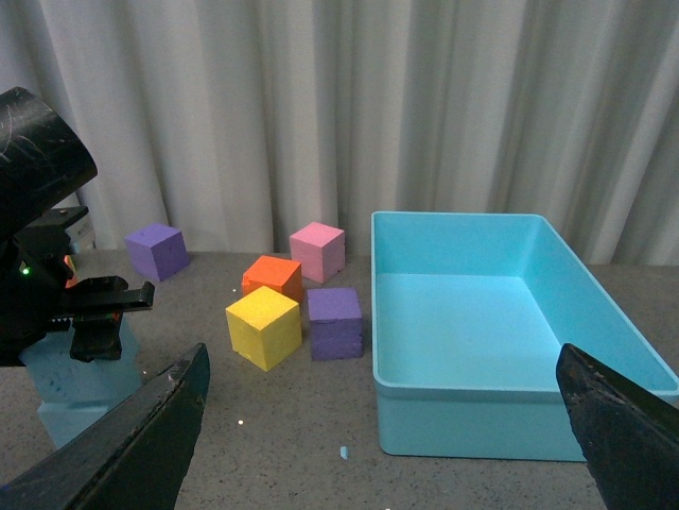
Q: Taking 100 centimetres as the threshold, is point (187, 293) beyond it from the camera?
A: No
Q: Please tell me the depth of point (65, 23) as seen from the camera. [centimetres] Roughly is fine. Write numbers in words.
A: Fifty-two centimetres
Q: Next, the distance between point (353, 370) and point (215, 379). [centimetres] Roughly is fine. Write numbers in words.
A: Fifteen centimetres
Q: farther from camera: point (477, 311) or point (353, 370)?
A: Point (477, 311)
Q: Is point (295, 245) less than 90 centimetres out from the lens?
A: Yes
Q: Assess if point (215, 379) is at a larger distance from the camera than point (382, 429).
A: Yes
